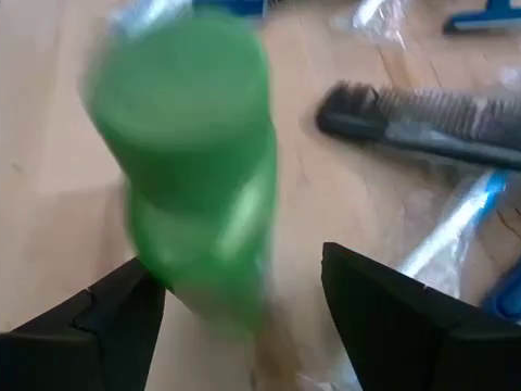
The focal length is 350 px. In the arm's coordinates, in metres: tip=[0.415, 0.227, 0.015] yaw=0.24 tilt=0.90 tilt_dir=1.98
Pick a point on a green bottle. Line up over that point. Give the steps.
Green bottle: pixel (177, 101)
Going straight down, the gripper lands at: (251, 257)
Offset right in the picture ≈ -0.004 m
Offset up in the picture ≈ 0.002 m
Picture right, in the arm's axes = (cos(yaw), sin(yaw)) = (cos(0.24), sin(0.24)) = (0.971, 0.238)
Picture up, in the arm's axes = (-sin(yaw), cos(yaw)) = (-0.238, 0.971)
Move = offset right * picture right + offset up * picture up = -0.004 * (0.971, 0.238) + 0.002 * (-0.238, 0.971) = (-0.004, 0.001) m
Target = tip + move = (0.415, 0.227) + (-0.004, 0.001) = (0.411, 0.228) m
Distance to move = sqrt((-0.004)^2 + 0.001^2) = 0.004 m
Lined up before the move (within 0.02 m)? 0.004 < 0.02, so yes
